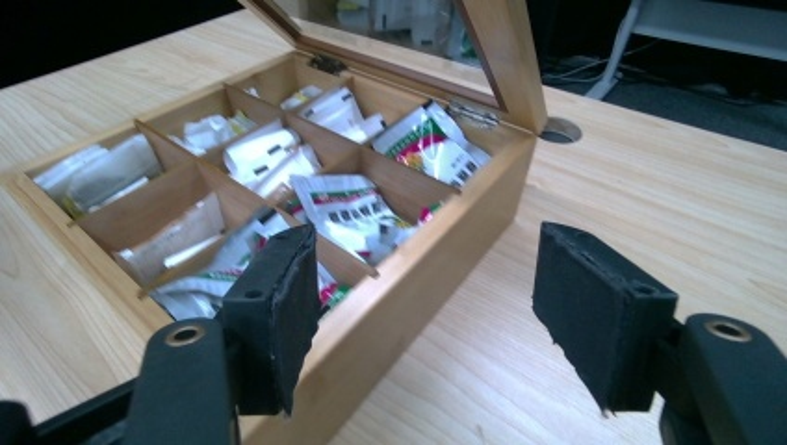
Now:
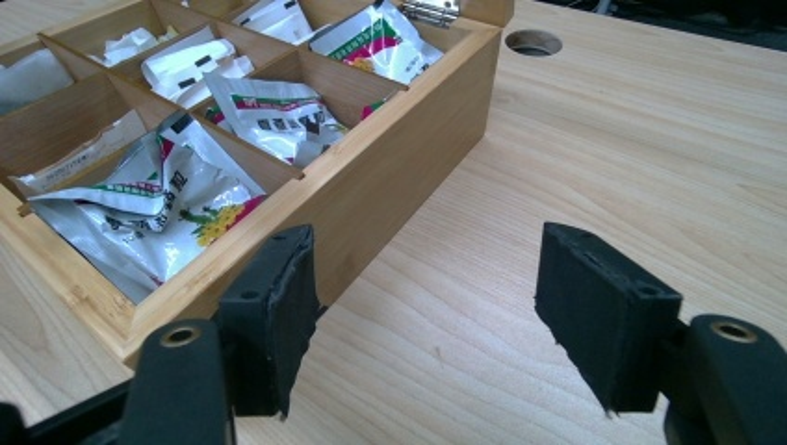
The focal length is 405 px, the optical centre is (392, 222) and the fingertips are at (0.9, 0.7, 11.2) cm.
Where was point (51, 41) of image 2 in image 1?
[144, 127]
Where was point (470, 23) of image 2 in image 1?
[509, 128]
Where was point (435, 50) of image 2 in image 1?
[477, 150]
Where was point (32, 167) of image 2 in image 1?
[129, 243]
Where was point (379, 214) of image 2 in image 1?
[429, 298]
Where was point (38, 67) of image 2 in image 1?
[133, 150]
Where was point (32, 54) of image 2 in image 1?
[129, 138]
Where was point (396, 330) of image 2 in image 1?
[441, 407]
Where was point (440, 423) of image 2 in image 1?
out of view
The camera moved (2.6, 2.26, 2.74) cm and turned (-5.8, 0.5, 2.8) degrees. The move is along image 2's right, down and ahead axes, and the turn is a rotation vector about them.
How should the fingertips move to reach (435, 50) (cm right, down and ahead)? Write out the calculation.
Same point in image 1: (477, 150)
Lens distortion: small
Corrected for the turn = (477, 150) rotated by (5.8, -0.5, -2.8) degrees = (471, 103)
Parallax in y = 103 − 50 = 53 px
Pixels from centre = 103 − 222 = -119 px
Depth = (focal length × move down − pixels from centre × move ahead) / parallax = (405 × 2.26 − (-119) × 2.74) / 53 = (915.3 − (-326.06)) / 53 = 1241.36 / 53 = 23.4 cm
Right of the camera = (x − centre x) × depth / focal length = (435 − 392) × 23.4 / 405 = 2.5 cm
Down from the camera = (y − centre y) × depth / focal length = (50 − 222) × 23.4 / 405 = -9.9 cm
Offset = (right, down, depth) − fingertips = (2.5, -9.9, 23.4) − (0.9, 0.7, 11.2) = (1.6, -10.6, 12.2) cm
Between the fingers? no
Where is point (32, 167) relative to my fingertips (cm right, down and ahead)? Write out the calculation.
Same point in image 1: (129, 243)
Lens distortion: small
Corrected for the turn = (129, 243) rotated by (5.8, -0.5, -2.8) degrees = (125, 215)
Parallax in x = 125 − 32 = 93 px
Pixels from centre = 125 − 392 = -267 px
Depth = (focal length × move right − pixels from centre × move ahead) / parallax = (405 × 2.6 − (-267) × 2.74) / 93 = (1053 − (-731.58)) / 93 = 1784.58 / 93 = 19.2 cm
Right of the camera ≈ -17.3 cm
Down from the camera ≈ -2.6 cm
Offset = (right, down, depth) − fingertips = (-17.3, -2.6, 19.2) − (0.9, 0.7, 11.2) = (-18.2, -3.3, 8.0) cm
Between the fingers? no
